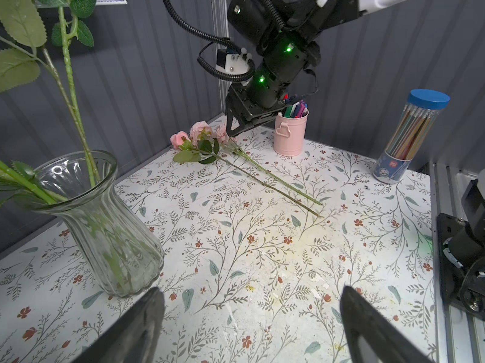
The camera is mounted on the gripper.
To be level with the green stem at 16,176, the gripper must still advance 10.9 centimeters.
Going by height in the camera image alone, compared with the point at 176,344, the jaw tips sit higher.
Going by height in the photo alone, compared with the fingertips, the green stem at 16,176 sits higher.
